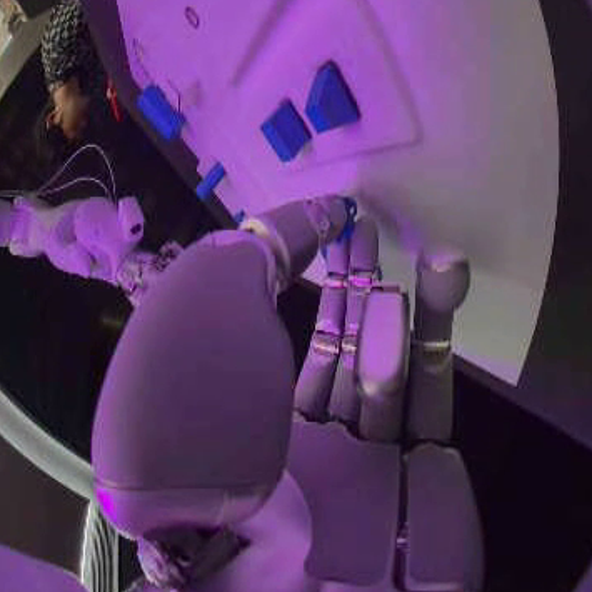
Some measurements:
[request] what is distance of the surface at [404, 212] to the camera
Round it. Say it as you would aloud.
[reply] four inches
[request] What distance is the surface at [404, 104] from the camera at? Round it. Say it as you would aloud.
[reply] three inches
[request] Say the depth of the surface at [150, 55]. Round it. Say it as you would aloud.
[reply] five inches
